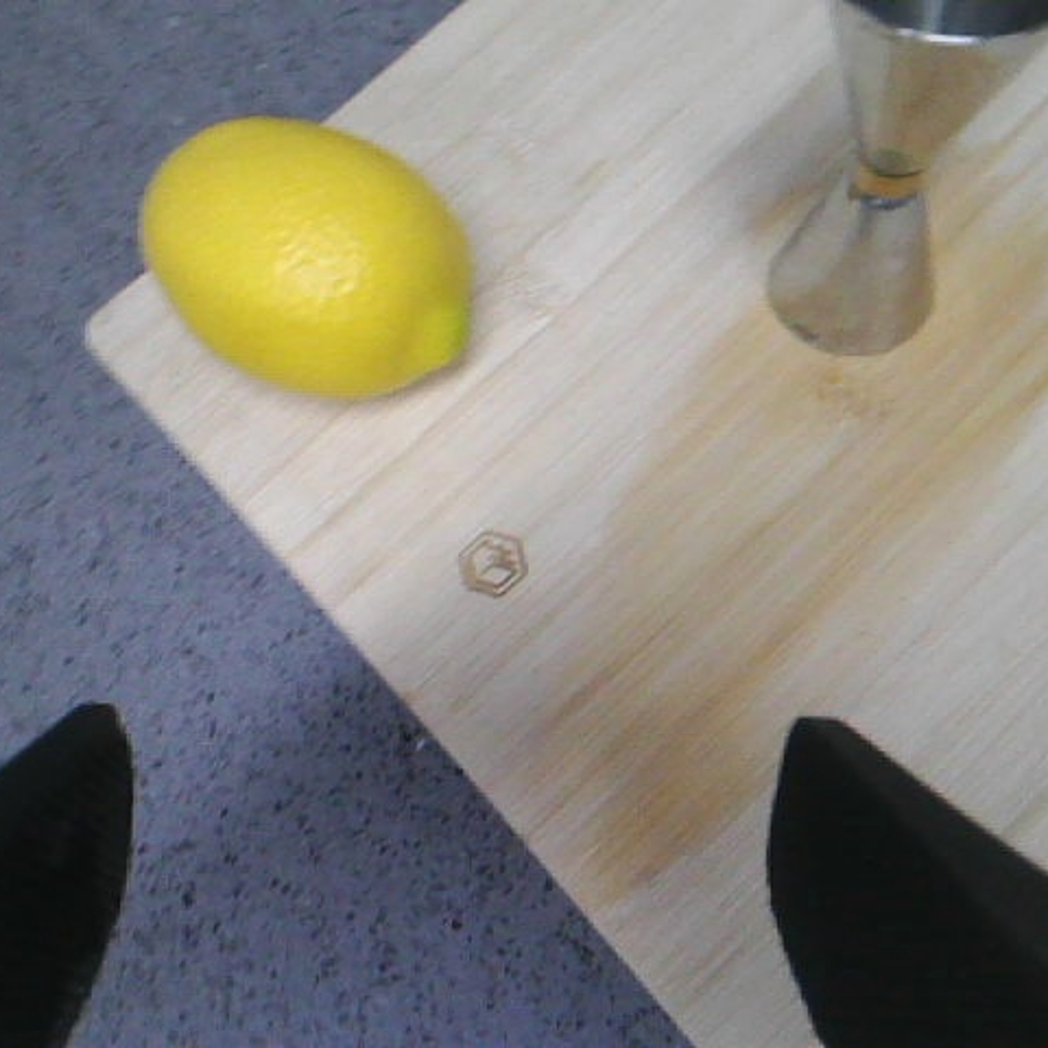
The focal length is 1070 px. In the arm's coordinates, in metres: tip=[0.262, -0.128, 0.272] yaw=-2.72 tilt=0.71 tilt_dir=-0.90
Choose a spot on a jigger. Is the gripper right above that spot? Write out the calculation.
Jigger: at (922, 60)
Where the gripper would land: (561, 818)
Gap right in the picture ≈ 0.066 m
Gap up in the picture ≈ 0.116 m
Picture right, in the arm's axes = (cos(yaw), sin(yaw)) = (cos(-2.72), sin(-2.72)) = (-0.912, -0.409)
Picture up, in the arm's axes = (-sin(yaw), cos(yaw)) = (0.409, -0.912)
Move = gap right · picture right + gap up · picture up = 0.066 · (-0.912, -0.409) + 0.116 · (0.409, -0.912) = (-0.013, -0.133) m
Target = tip + move = (0.262, -0.128) + (-0.013, -0.133) = (0.249, -0.261) m
Length of the move = √((-0.013)² + (-0.133)²) = 0.134 m
Lined up (within 0.02 m)? 0.134 ≥ 0.02, so no
